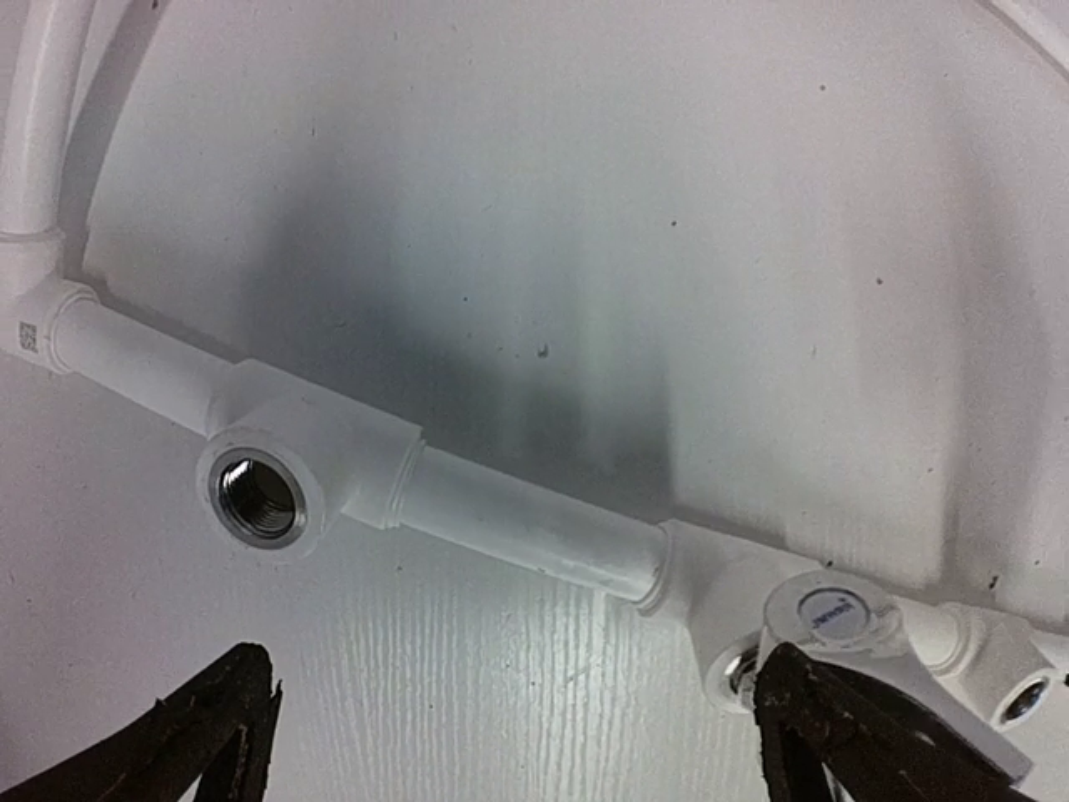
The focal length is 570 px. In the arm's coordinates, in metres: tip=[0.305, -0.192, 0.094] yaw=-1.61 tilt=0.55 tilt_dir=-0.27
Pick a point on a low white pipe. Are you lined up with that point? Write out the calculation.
Low white pipe: pixel (461, 502)
Going straight down, the gripper lands at: (482, 566)
Error right in the picture: about -0.008 m
Error up in the picture: about 0.026 m
Picture right, in the arm's axes = (cos(yaw), sin(yaw)) = (cos(-1.61), sin(-1.61)) = (-0.039, -0.999)
Picture up, in the arm's axes = (-sin(yaw), cos(yaw)) = (0.999, -0.039)
Move = error right * picture right + error up * picture up = -0.008 * (-0.039, -0.999) + 0.026 * (0.999, -0.039) = (0.026, 0.007) m
Target = tip + move = (0.305, -0.192) + (0.026, 0.007) = (0.331, -0.185) m
Distance to move = sqrt(0.026^2 + 0.007^2) = 0.027 m
Lined up (within 0.02 m)? 0.027 >= 0.02, so no
